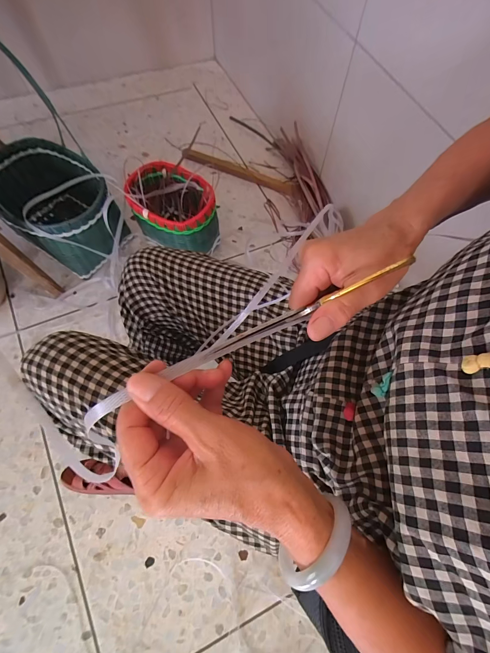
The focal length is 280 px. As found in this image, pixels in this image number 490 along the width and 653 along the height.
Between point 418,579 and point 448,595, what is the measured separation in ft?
0.05

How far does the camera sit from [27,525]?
0.62m

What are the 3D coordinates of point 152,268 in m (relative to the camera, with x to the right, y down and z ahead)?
(-0.141, -0.080, 0.471)

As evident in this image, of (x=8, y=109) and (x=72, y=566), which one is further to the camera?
(x=8, y=109)

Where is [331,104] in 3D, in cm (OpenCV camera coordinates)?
(36.0, -86.1, 128.1)

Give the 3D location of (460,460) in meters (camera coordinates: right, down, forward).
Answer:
(0.122, 0.077, 0.142)

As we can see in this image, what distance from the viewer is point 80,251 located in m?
0.87

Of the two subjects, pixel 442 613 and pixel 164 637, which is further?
pixel 164 637

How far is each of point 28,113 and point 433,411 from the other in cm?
176.1

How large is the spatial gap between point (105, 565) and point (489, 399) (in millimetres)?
806

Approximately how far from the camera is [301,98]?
4.171 feet

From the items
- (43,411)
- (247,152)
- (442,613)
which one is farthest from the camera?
(247,152)

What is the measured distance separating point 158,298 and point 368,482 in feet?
1.29

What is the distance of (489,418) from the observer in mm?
139

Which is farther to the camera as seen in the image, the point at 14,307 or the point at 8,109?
the point at 8,109

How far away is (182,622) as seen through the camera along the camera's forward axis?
527mm

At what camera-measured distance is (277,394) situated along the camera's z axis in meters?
0.34

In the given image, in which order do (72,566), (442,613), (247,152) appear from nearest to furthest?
(442,613) → (72,566) → (247,152)

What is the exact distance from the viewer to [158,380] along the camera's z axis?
0.17 m

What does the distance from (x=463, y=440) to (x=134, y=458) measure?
0.606ft

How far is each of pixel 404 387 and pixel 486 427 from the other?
2.04 inches

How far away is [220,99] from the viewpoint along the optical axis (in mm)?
1424

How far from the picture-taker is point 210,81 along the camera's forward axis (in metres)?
1.55
